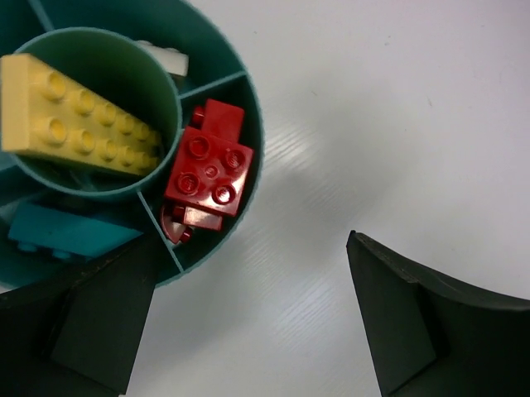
Operator: Sorting the red lego at (210,165) and the yellow brick at (55,120) by pixel x in ascending order, which comes first, the yellow brick at (55,120) or the red lego at (210,165)?
Robot: the yellow brick
Operator: If this photo were flipped left-to-right, would the yellow brick at (55,120) be to the left or right of the red lego at (210,165)?
Robot: right
